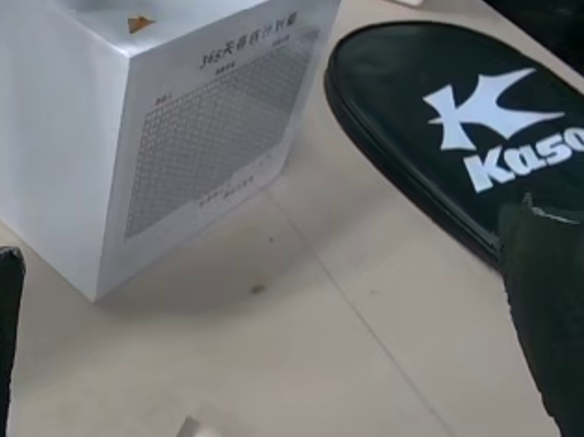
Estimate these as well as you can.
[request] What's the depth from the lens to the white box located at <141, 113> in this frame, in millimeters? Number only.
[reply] 289
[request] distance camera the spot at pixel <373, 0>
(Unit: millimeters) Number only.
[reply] 673
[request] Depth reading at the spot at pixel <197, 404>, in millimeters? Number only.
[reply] 334
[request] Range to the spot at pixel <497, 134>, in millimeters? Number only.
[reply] 526
